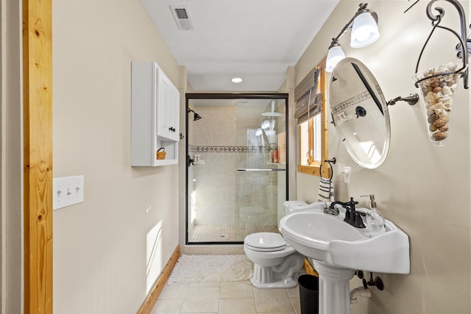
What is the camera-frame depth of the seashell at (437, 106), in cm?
80.3
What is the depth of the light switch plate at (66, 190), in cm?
95.2
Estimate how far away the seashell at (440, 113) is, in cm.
80.3
